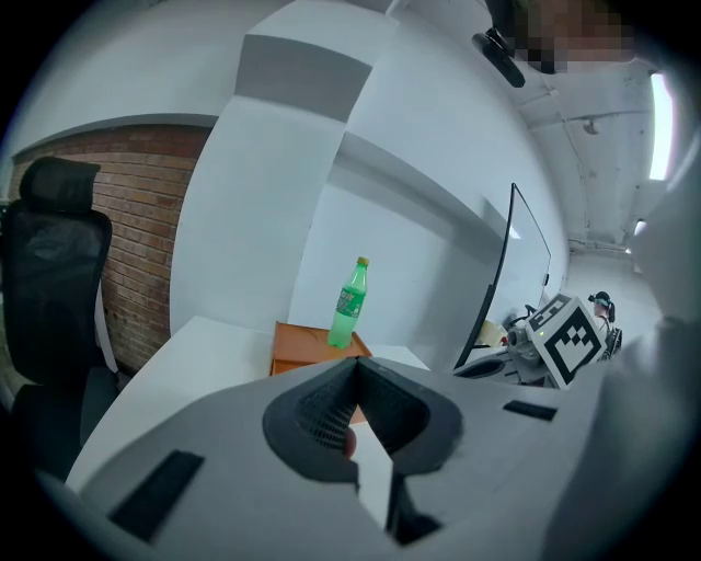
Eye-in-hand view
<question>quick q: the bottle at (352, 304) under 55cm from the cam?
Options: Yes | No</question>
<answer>Yes</answer>
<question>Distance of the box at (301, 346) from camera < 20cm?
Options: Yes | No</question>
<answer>No</answer>
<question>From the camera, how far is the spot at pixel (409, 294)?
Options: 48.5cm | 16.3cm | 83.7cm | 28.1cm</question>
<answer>83.7cm</answer>
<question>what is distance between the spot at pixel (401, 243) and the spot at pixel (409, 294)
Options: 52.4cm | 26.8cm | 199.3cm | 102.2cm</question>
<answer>26.8cm</answer>
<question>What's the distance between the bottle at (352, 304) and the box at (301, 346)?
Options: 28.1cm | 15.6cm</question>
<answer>15.6cm</answer>
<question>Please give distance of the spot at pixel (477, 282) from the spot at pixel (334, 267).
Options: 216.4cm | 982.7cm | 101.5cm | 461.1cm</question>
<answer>101.5cm</answer>
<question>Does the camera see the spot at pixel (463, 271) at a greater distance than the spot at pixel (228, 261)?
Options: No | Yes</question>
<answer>Yes</answer>
